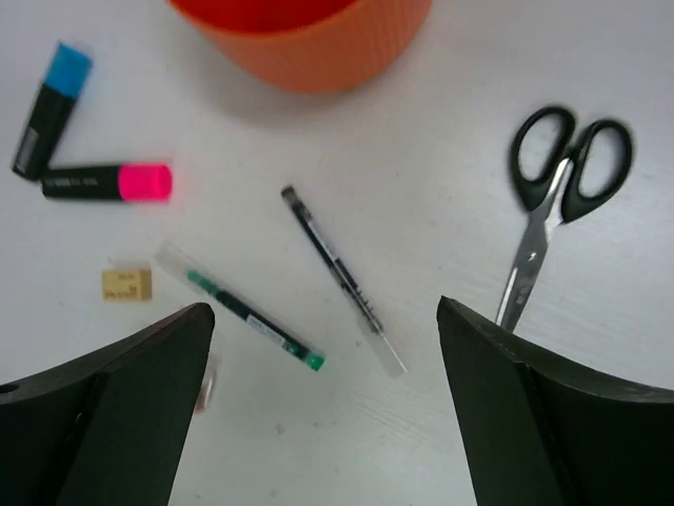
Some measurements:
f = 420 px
Query: What is the distance between the spot at (x=269, y=96) and the spot at (x=452, y=436), measured point to point?
Options: 25.3cm | 54.7cm
Result: 25.3cm
Query: How far are the spot at (x=87, y=94) and the spot at (x=192, y=213) from each other?
Options: 18.9cm | 8.4cm | 5.6cm | 12.6cm
Result: 12.6cm
Query: Is the spot at (x=67, y=16) or the spot at (x=394, y=171) the nearer one?
Options: the spot at (x=394, y=171) | the spot at (x=67, y=16)
Result: the spot at (x=394, y=171)
Query: Compute the depth of the spot at (x=192, y=213) in camera coordinates.
Options: 29.5cm | 59.6cm
Result: 29.5cm
Query: Depth reading at the spot at (x=452, y=436)?
Options: 26.1cm | 52.2cm | 13.0cm | 6.5cm
Result: 26.1cm
Query: Estimate the camera's range to the spot at (x=217, y=251).
Options: 55.4cm | 105.4cm | 200.5cm | 29.1cm
Result: 29.1cm
